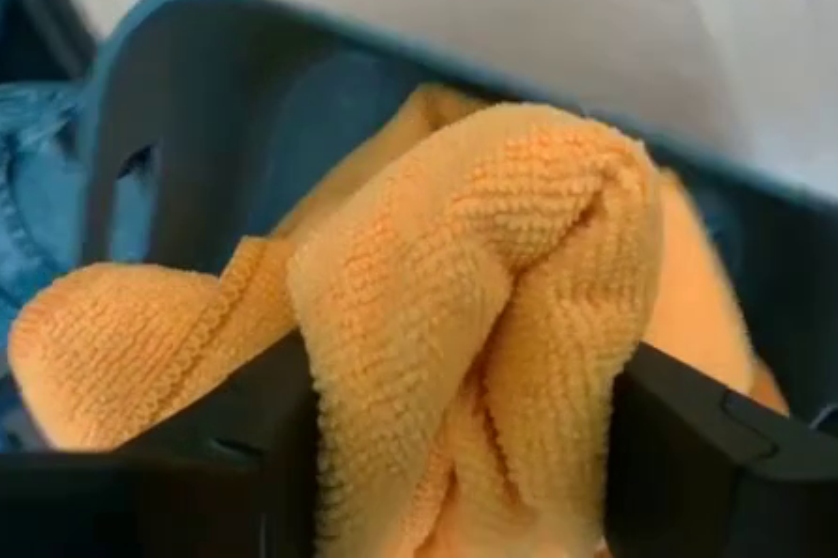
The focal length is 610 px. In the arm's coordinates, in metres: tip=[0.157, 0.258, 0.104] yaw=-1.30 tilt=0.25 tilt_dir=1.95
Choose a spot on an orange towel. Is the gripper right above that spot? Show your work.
Orange towel: pixel (476, 314)
Where the gripper would land: (460, 325)
Error right in the image ≈ 0.005 m
Error up in the image ≈ 0.019 m
Image right, in the arm's axes = (cos(yaw), sin(yaw)) = (cos(-1.30), sin(-1.30)) = (0.267, -0.964)
Image up, in the arm's axes = (-sin(yaw), cos(yaw)) = (0.964, 0.267)
Move = error right * image right + error up * image up = 0.005 * (0.267, -0.964) + 0.019 * (0.964, 0.267) = (0.020, 0.000) m
Target = tip + move = (0.157, 0.258) + (0.020, 0.000) = (0.177, 0.258) m
Length of the move = sqrt(0.020^2 + 0.000^2) = 0.02000 m
Lined up (within 0.02 m)? 0.02000 >= 0.02, so no
